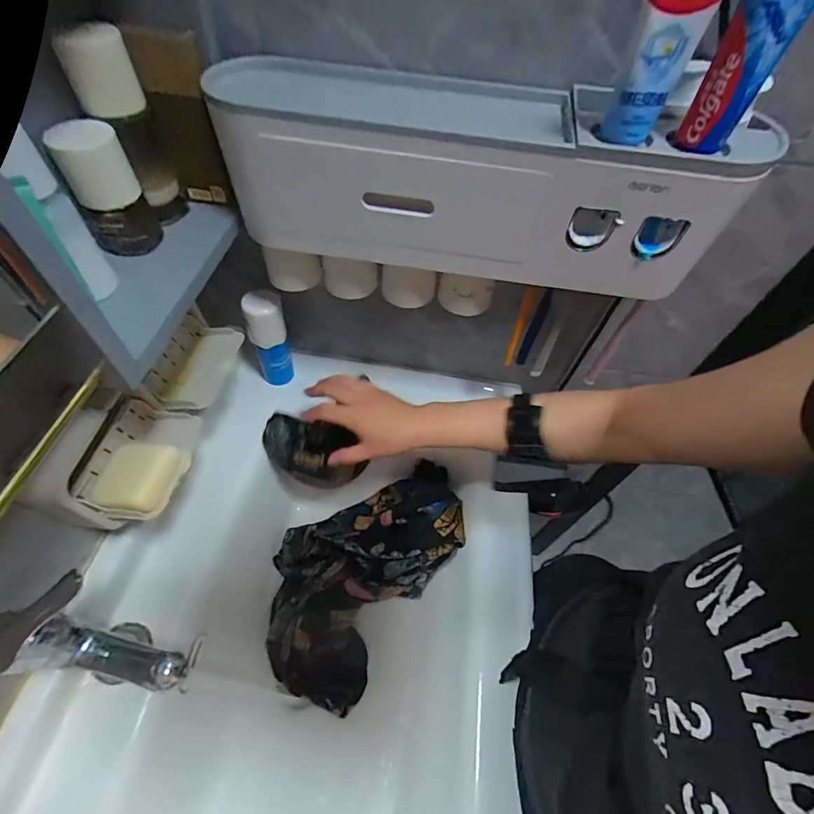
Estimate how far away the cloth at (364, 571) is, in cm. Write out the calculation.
Endpoints: (430, 460), (279, 684)
Actual span: about 38.2 cm
Span in pixels = sqrt((430 - 279)^2 + (684 - 460)^2) = 270 px
Focal length: about 420 px
Distance = focal length * actual span / span in pixels = 420 * 38.2 / 270 = 59.4 cm
